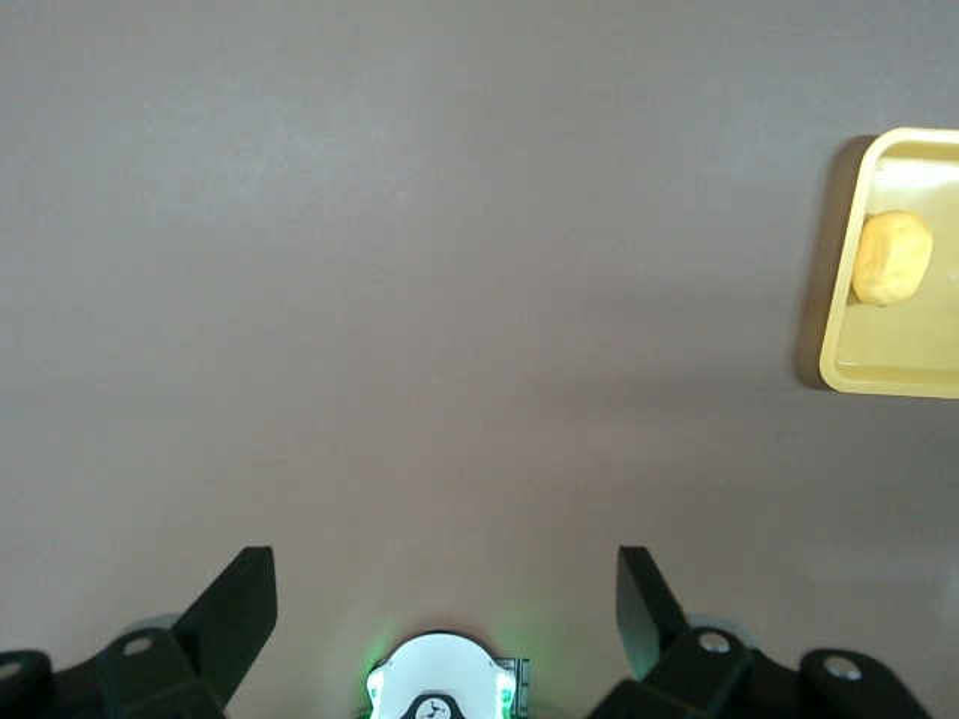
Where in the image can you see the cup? Not in view
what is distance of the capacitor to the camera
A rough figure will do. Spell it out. Not visible
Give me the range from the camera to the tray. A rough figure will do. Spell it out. Sixty-three centimetres
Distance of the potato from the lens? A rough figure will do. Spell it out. Fifty-six centimetres
